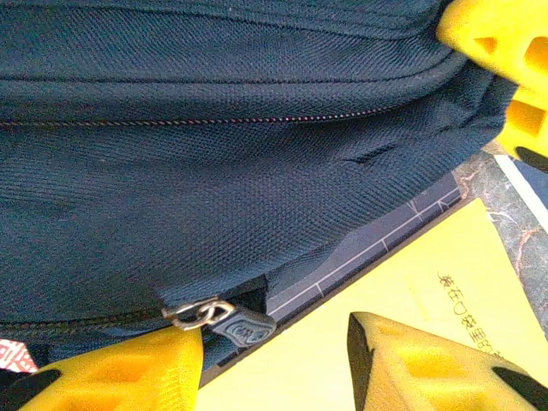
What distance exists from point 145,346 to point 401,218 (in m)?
0.171

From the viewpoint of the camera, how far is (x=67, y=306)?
0.221 feet

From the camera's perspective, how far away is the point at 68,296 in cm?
6.7

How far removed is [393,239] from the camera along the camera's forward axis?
203 millimetres

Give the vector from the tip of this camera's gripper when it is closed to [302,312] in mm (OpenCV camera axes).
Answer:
(17, 22, 88)

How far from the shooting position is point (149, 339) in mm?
78

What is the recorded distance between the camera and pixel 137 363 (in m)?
0.071

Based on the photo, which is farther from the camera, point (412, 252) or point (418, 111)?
point (412, 252)

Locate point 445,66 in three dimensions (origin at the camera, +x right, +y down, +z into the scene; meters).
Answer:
(0.045, -0.036, 0.085)

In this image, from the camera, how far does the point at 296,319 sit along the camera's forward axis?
0.177 m

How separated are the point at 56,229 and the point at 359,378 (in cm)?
7.6

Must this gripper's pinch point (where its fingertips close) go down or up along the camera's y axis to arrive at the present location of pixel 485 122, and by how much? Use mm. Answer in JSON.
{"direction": "up", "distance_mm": 57}

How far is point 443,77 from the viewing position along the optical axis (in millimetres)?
84

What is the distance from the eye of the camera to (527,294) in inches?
9.41

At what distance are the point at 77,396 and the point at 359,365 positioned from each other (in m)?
0.061

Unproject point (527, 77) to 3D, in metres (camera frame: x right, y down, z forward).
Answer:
(0.062, -0.031, 0.080)

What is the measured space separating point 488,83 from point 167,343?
0.104 metres

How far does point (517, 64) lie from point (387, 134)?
35 mm

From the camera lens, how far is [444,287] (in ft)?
0.655

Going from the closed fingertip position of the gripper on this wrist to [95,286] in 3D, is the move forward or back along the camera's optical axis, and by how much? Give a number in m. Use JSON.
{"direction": "back", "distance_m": 0.027}

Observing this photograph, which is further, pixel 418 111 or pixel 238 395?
pixel 238 395

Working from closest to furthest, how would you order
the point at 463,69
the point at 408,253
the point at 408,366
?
the point at 408,366 < the point at 463,69 < the point at 408,253

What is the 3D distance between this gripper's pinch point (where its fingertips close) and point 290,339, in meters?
0.088

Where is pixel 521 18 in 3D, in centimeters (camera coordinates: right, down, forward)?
(5.6, -4.2, 7.5)

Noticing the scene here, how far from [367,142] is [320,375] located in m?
0.143

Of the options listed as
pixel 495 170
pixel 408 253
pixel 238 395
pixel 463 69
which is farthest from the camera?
pixel 495 170

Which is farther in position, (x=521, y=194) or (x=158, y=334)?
(x=521, y=194)
